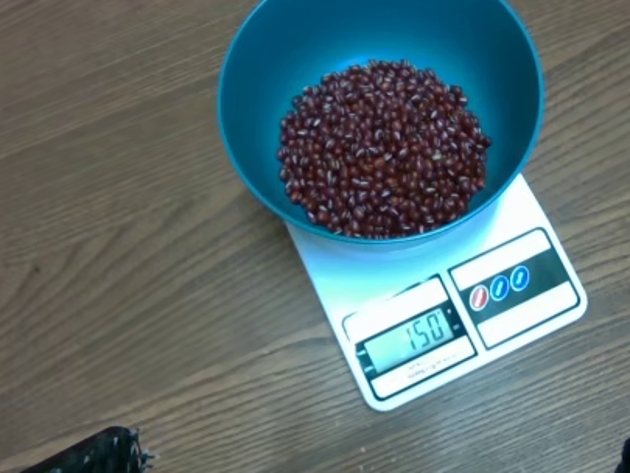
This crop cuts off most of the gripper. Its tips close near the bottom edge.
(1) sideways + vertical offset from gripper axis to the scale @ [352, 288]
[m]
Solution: left 0.022m / down 0.073m
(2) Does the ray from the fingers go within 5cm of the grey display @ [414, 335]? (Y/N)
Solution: N
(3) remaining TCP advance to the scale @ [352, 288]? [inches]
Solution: 8.3in
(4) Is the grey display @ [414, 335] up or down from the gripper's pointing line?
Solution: down
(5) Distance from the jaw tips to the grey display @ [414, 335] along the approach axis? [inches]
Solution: 7.6in
